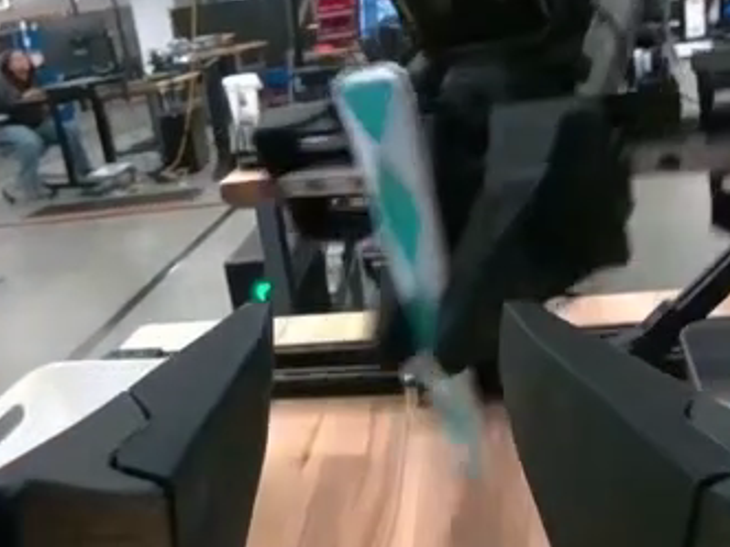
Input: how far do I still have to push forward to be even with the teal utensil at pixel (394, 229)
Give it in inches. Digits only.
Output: 2.8
